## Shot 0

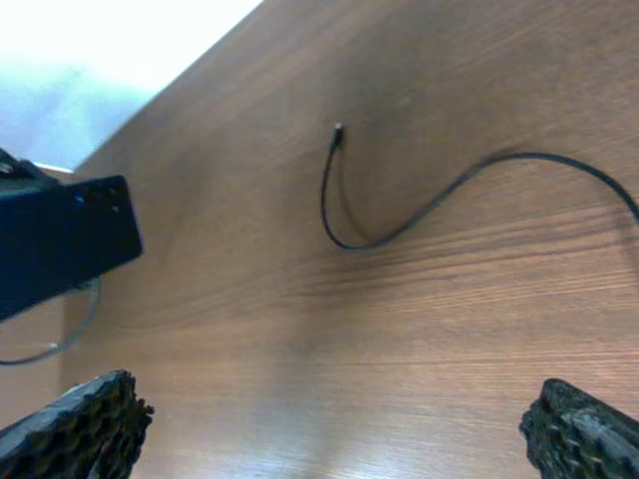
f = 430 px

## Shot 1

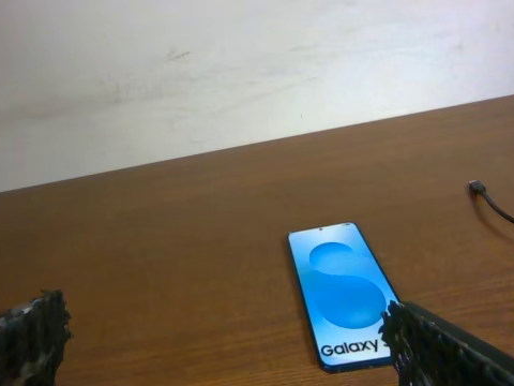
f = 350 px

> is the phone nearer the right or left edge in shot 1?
Right
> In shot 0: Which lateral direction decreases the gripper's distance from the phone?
Left
